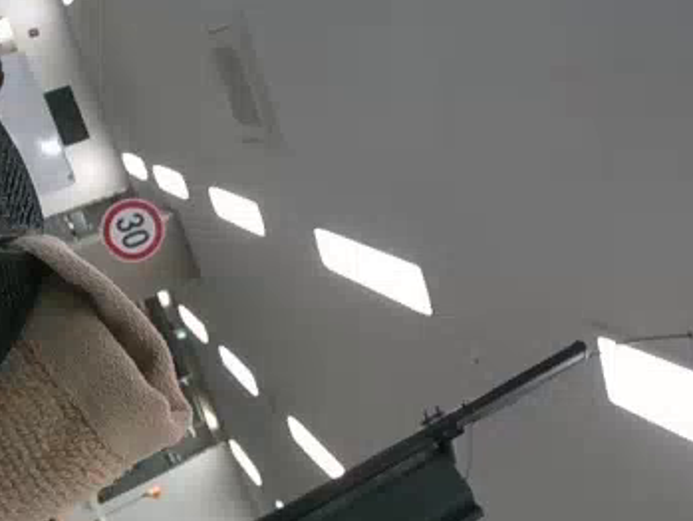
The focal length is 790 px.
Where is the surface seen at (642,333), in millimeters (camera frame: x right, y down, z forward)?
(939, 230, 2543)

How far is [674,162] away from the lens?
2.151 metres

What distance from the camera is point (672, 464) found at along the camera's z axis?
104.44 inches

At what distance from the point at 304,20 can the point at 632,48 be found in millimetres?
2021

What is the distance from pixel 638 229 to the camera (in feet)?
7.764

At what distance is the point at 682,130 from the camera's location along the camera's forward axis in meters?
2.081

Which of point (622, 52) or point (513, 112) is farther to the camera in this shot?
point (513, 112)

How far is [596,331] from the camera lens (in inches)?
107.82

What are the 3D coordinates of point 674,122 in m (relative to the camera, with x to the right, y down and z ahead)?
(0.863, -0.367, 2.096)

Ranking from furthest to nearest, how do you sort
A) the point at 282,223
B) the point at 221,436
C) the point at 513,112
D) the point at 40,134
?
the point at 221,436
the point at 40,134
the point at 282,223
the point at 513,112

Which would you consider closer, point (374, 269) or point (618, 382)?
point (618, 382)

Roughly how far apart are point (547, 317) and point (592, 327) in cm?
24.7

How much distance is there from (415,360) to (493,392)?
202.7 centimetres

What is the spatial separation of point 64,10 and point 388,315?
4.625 m

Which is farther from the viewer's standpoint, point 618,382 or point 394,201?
point 394,201

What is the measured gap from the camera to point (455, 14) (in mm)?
2731

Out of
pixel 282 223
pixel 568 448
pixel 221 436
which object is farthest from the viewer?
pixel 221 436

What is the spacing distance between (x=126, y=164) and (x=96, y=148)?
1.035 ft

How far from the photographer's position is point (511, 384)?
2203 millimetres

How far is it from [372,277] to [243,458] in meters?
4.270

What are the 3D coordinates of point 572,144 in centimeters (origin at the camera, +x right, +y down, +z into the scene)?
(70.6, -36.6, 247.7)

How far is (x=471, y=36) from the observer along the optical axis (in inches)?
106.83

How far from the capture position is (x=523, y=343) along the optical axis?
10.473ft
